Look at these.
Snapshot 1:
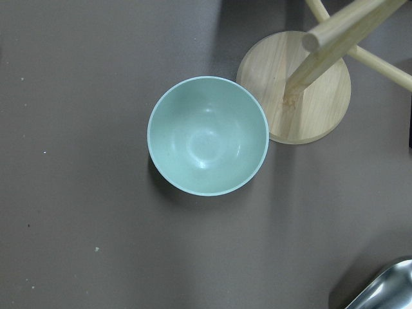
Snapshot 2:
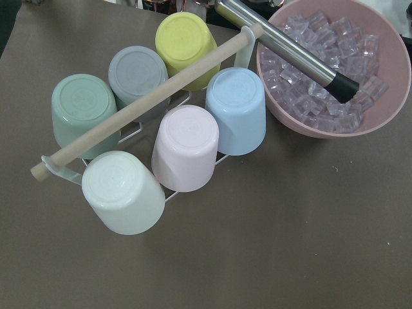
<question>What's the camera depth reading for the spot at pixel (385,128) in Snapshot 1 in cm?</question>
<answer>About 39.3 centimetres.</answer>
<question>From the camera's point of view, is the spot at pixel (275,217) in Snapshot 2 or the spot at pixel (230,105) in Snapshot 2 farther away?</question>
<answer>The spot at pixel (275,217) in Snapshot 2.</answer>
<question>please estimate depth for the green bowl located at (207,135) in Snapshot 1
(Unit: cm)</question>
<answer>About 37.5 centimetres.</answer>
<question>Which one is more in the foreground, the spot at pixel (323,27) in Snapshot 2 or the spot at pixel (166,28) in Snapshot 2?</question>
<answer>The spot at pixel (166,28) in Snapshot 2.</answer>
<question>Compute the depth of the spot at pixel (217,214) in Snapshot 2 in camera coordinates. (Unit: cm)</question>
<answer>About 41.8 centimetres.</answer>
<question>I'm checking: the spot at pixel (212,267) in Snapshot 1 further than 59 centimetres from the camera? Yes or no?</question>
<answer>No.</answer>
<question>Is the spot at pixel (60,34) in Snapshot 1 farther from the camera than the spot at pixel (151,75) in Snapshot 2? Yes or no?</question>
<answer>Yes.</answer>
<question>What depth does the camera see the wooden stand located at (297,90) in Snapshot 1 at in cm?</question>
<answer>About 36.3 centimetres.</answer>
